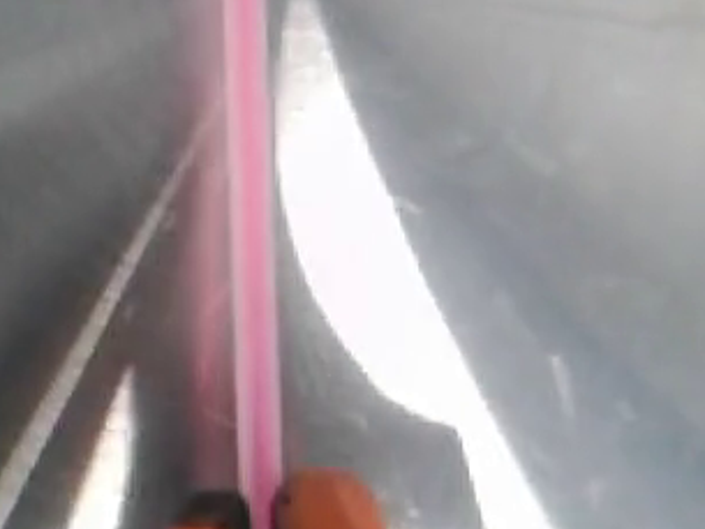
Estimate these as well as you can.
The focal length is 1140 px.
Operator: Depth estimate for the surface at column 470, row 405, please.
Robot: 0.166m
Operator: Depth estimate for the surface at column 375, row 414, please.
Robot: 0.162m
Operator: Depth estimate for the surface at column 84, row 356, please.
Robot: 0.151m
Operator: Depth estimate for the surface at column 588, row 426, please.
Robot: 0.171m
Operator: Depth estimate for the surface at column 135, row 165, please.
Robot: 0.151m
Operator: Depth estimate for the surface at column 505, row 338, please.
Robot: 0.167m
